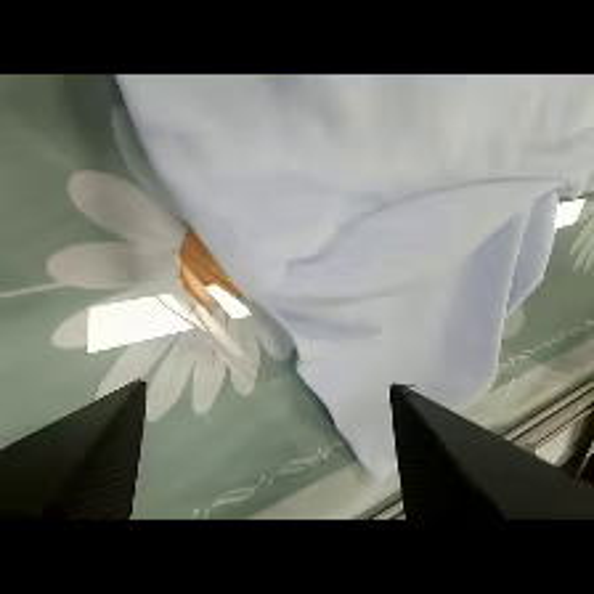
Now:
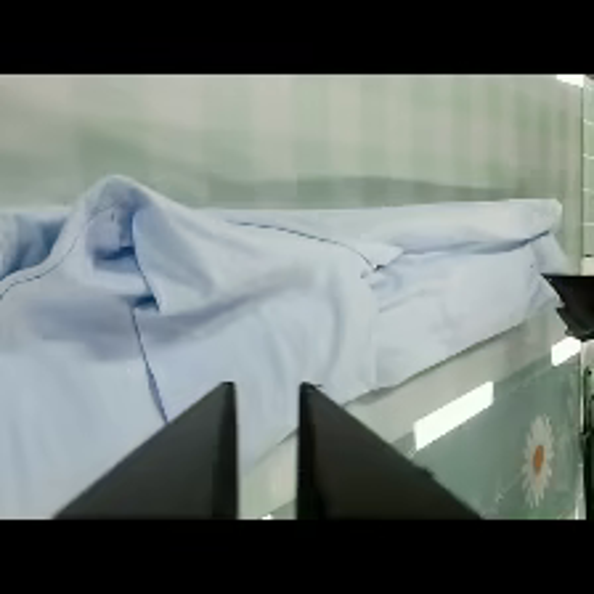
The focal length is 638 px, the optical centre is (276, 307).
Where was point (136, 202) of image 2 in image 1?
out of view
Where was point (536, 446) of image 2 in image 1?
out of view
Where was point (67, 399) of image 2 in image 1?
out of view
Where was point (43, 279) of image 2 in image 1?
out of view
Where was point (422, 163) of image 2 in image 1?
out of view
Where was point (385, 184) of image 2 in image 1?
out of view
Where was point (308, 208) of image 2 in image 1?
out of view
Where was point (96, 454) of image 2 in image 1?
out of view
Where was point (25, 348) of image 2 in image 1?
out of view
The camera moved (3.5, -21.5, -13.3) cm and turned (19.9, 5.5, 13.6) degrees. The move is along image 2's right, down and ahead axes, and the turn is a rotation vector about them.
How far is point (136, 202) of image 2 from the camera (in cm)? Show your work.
Same point in image 1: out of view, so can't triangulate
Depth by eye ≈ 31.2 cm
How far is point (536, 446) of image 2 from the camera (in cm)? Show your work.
Same point in image 1: out of view, so can't triangulate
Depth by eye ≈ 78.7 cm
